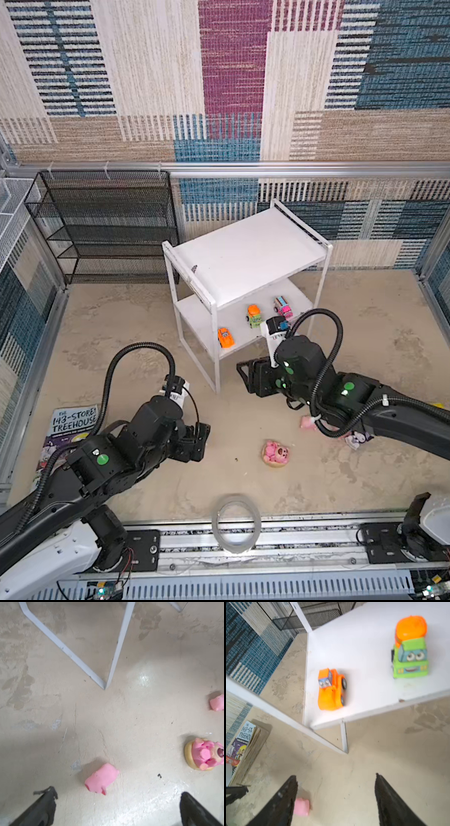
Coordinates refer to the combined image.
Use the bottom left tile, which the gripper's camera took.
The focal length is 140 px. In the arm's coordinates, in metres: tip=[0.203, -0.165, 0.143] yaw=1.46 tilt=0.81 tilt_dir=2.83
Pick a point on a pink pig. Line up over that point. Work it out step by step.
Pink pig: pixel (101, 778)
Where the gripper would land: (100, 786)
Gap right in the image ≈ 0.001 m
Gap up in the image ≈ 0.008 m
Image right, in the arm's axes = (cos(yaw), sin(yaw)) = (cos(1.46), sin(1.46)) = (0.111, 0.994)
Image up, in the arm's axes = (-sin(yaw), cos(yaw)) = (-0.994, 0.111)
Move = gap right × image right + gap up × image up = 0.001 × (0.111, 0.994) + 0.008 × (-0.994, 0.111) = (-0.008, 0.002) m
Goal = tip + move = (0.203, -0.165) + (-0.008, 0.002) = (0.195, -0.163) m
Length of the move = √((-0.008)² + 0.002²) = 0.008 m
Lined up before the move (within 0.02 m)? 0.008 < 0.02, so yes
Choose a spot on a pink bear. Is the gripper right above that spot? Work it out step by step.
Pink bear: pixel (205, 754)
Where the gripper would land: (100, 786)
Gap right in the image ≈ 0.169 m
Gap up in the image ≈ 0.040 m
Image right, in the arm's axes = (cos(yaw), sin(yaw)) = (cos(1.46), sin(1.46)) = (0.111, 0.994)
Image up, in the arm's axes = (-sin(yaw), cos(yaw)) = (-0.994, 0.111)
Move = gap right × image right + gap up × image up = 0.169 × (0.111, 0.994) + 0.040 × (-0.994, 0.111) = (-0.021, 0.172) m
Goal = tip + move = (0.203, -0.165) + (-0.021, 0.172) = (0.182, 0.007) m
Length of the move = √((-0.021)² + 0.172²) = 0.173 m
Lined up (within 0.02 m)? 0.173 ≥ 0.02, so no
